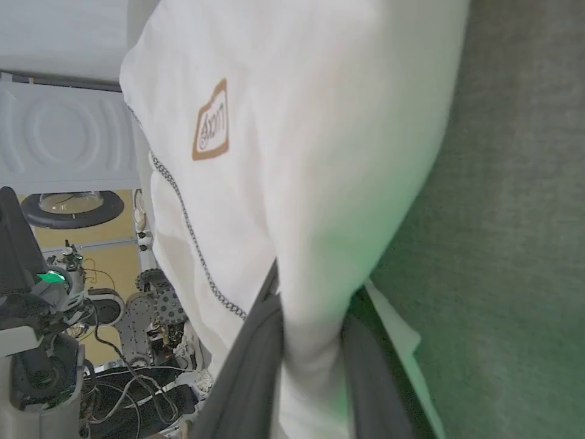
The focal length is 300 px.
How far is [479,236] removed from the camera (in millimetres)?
75

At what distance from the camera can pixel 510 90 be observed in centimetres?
6.5

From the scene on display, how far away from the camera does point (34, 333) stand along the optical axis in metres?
0.317

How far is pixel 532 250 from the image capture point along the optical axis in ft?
0.214

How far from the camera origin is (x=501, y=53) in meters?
0.065

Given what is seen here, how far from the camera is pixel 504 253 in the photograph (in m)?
0.069

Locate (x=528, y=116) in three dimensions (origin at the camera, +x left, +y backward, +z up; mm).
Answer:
(-51, -60, 22)

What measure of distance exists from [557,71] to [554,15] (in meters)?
0.011

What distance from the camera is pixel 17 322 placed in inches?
12.44

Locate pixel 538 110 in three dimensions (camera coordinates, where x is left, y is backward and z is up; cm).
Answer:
(-5.2, -5.8, 2.3)

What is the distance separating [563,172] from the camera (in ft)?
0.177

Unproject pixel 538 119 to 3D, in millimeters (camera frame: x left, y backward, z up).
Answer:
(-51, -58, 21)

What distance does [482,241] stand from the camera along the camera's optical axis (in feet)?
0.244
